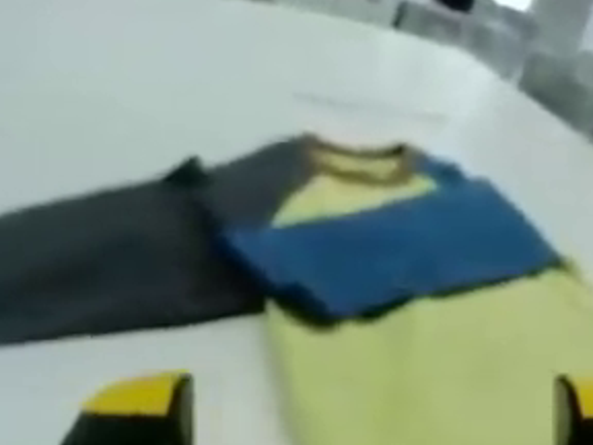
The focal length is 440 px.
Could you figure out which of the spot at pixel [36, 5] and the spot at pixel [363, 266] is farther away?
spot at pixel [36, 5]
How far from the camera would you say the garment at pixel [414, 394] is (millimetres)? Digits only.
231
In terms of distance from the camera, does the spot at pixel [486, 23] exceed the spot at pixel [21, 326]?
yes
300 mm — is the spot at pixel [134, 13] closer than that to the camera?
no
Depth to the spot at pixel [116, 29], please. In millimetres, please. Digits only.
598
